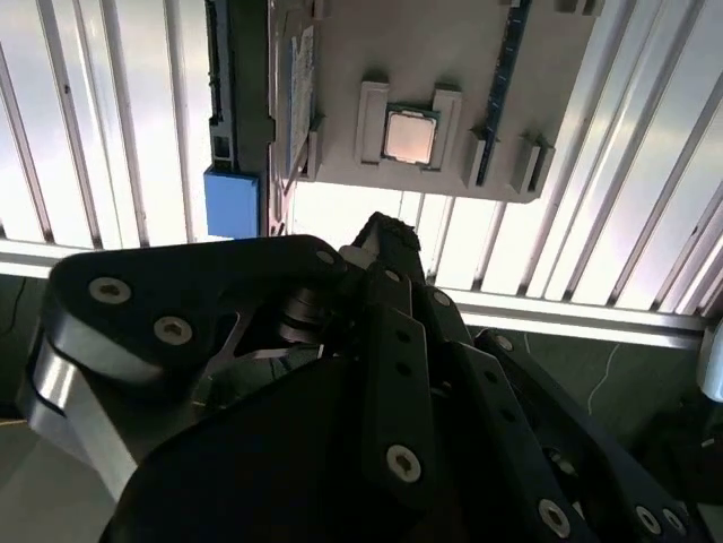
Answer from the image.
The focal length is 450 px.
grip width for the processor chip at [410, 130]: 3.2 cm
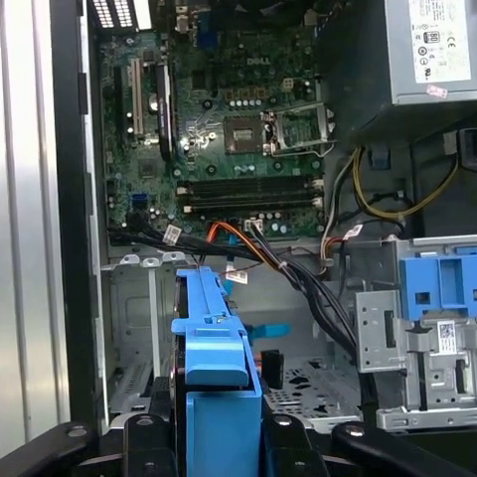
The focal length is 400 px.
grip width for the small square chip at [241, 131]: 4.1 cm
